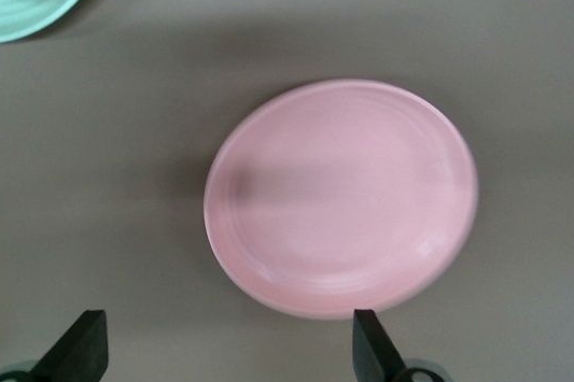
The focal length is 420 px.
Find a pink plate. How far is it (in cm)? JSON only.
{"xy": [341, 194], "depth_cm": 32.7}
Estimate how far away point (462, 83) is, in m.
0.30
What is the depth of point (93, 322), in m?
0.14
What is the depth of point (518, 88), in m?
0.30
